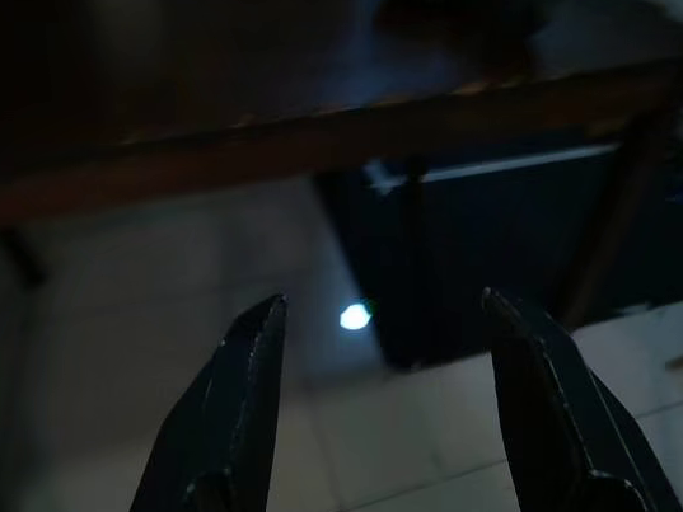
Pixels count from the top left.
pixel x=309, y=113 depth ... 425 mm
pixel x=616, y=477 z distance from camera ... 65 mm
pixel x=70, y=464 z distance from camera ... 891 mm
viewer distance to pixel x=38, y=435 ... 923 mm
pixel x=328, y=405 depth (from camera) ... 966 mm
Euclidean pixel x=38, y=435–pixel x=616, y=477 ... 1070 mm
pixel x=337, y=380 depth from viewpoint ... 995 mm
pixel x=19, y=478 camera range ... 864 mm
